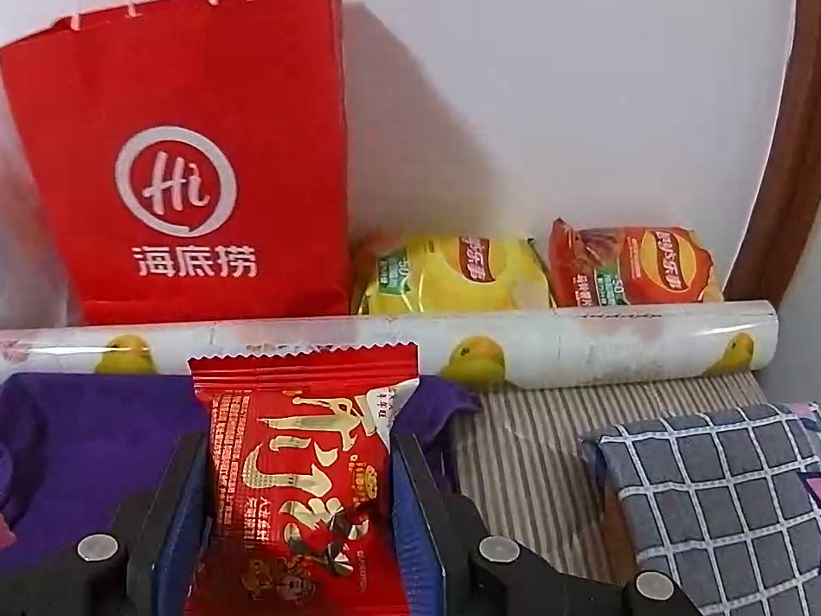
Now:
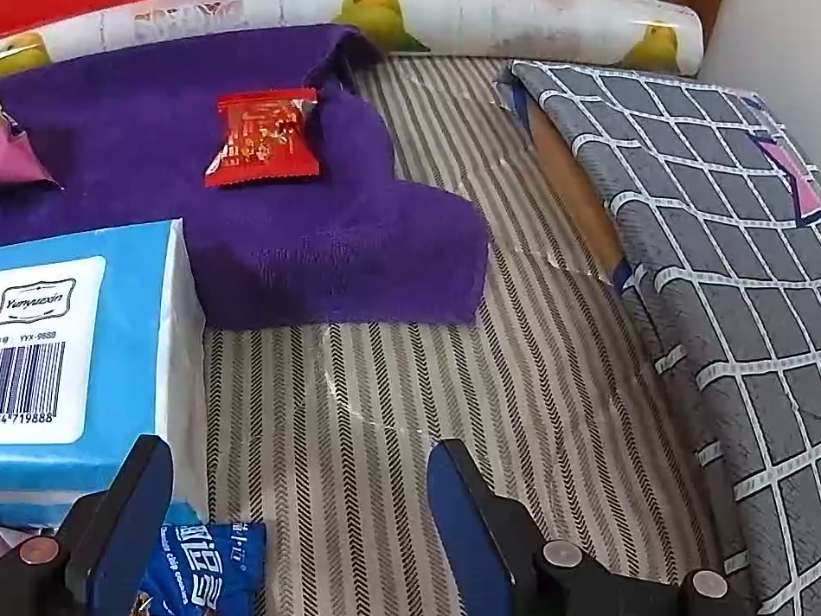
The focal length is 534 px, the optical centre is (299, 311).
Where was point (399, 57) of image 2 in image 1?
[494, 392]
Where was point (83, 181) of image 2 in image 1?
hidden
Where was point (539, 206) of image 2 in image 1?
hidden
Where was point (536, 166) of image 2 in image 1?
[603, 542]
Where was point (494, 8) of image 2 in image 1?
[590, 348]
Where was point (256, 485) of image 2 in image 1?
out of view
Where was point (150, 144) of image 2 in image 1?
hidden
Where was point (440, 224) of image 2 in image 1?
out of view
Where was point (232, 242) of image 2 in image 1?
out of view
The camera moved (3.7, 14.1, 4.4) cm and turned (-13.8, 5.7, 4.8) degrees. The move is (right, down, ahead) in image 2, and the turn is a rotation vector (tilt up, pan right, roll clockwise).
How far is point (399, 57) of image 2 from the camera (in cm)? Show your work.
Match in image 1: (494, 392)
Lens distortion: too large to triangulate
Depth ≈ 35.6 cm
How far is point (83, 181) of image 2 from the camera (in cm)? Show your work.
Match in image 1: hidden, so can't triangulate
Depth ≈ 27.8 cm
